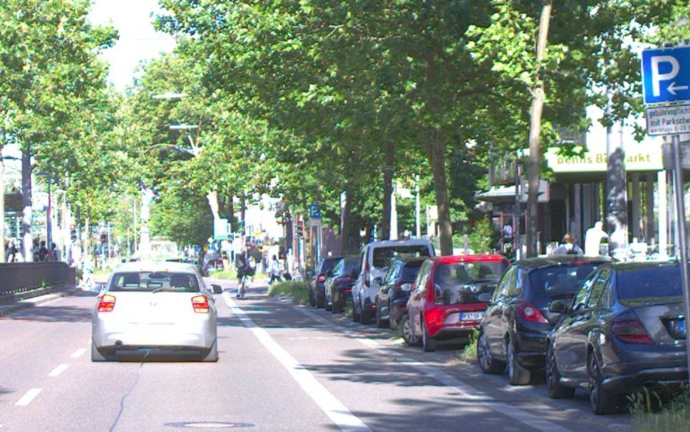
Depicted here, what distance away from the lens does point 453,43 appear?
39.7 metres

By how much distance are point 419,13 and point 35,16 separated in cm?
769

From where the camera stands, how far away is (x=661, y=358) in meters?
22.1

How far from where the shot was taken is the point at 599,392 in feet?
86.2

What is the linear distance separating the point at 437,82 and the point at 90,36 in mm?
9766

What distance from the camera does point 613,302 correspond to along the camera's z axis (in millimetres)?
23694

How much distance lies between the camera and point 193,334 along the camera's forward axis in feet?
108

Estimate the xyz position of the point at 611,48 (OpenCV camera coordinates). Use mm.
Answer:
(4194, -2621, 38896)

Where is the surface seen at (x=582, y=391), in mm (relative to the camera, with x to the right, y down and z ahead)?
(2474, 1818, 25521)

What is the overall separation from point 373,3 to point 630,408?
18577mm

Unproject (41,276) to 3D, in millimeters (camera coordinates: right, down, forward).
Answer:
(-9694, 1908, 77625)

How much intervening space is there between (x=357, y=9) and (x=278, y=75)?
3.66 meters

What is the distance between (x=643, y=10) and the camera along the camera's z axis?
41.1 metres

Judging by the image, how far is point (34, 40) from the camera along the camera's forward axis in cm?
4507

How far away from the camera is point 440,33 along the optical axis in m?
40.5

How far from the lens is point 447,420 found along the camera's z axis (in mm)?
22032

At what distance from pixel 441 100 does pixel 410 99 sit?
2.03 feet
